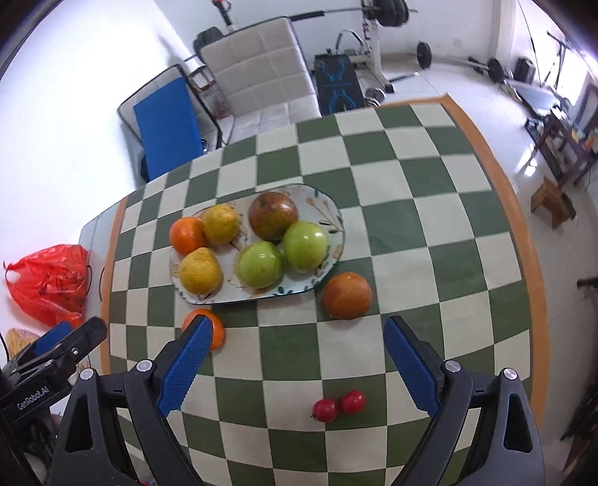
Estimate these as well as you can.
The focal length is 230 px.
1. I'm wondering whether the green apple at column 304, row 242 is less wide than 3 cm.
Nope.
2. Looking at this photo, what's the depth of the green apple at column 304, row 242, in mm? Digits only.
258
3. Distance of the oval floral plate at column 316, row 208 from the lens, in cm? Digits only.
31.4
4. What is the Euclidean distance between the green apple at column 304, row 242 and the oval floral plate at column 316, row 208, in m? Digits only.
0.077
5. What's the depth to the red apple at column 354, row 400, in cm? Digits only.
21.7
